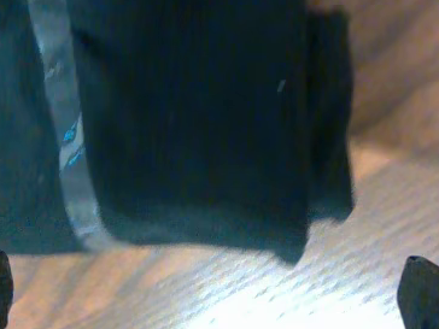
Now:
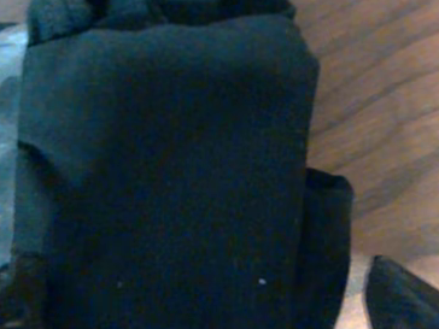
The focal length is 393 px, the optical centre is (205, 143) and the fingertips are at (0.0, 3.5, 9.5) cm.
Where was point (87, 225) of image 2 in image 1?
[139, 83]
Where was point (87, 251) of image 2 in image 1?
[141, 102]
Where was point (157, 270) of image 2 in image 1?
[200, 102]
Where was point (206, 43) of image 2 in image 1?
out of view
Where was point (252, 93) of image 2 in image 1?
out of view
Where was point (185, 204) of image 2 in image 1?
[212, 50]
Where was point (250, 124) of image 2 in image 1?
out of view
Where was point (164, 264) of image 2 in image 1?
[204, 99]
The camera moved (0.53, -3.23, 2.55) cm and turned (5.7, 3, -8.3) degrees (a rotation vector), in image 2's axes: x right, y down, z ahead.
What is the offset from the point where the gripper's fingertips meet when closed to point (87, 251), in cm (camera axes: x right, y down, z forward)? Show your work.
Same point in image 1: (141, 102)
Lens distortion: small
Corrected for the turn = (141, 102) rotated by (-5.7, -3, 8.3) degrees = (124, 131)
Disparity in y = 131 - 251 = -120 px
Pixels from centre = 131 - 143 = -12 px
Depth = (focal length × move down - pixels from centre × move ahead) / disparity = (393 × (-3.23) - (-12) × 2.55) / (-120) = (-1269.39 - (-30.6)) / (-120) = -1238.79 / (-120) = 10.3 cm
Right of the camera = (x - centre x) × depth / focal length = (87 - 205) × 10.3 / 393 = -3.1 cm
Down from the camera = (y - centre y) × depth / focal length = (251 - 143) × 10.3 / 393 = 2.8 cm
From the fingertips = (right, down, depth) - fingertips = (-3.1, 2.8, 10.3) - (0.0, 3.5, 9.5) = (-3.1, -0.7, 0.8) cm
If I closed now, would that point be between the fingertips? maybe
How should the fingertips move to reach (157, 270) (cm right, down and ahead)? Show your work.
Same point in image 1: (200, 102)
Lens distortion: small
Corrected for the turn = (200, 102) rotated by (-5.7, -3, 8.3) degrees = (183, 139)
Disparity in y = 139 - 270 = -131 px
Pixels from centre = 139 - 143 = -4 px
Depth = (focal length × move down - pixels from centre × move ahead) / disparity = (393 × (-3.23) - (-4) × 2.55) / (-131) = (-1269.39 - (-10.2)) / (-131) = -1259.19 / (-131) = 9.6 cm
Right of the camera = (x - centre x) × depth / focal length = (157 - 205) × 9.6 / 393 = -1.2 cm
Down from the camera = (y - centre y) × depth / focal length = (270 - 143) × 9.6 / 393 = 3.1 cm
From the fingertips = (right, down, depth) - fingertips = (-1.2, 3.1, 9.6) - (0.0, 3.5, 9.5) = (-1.2, -0.4, 0.1) cm
If I closed now, would that point be between the fingertips? yes
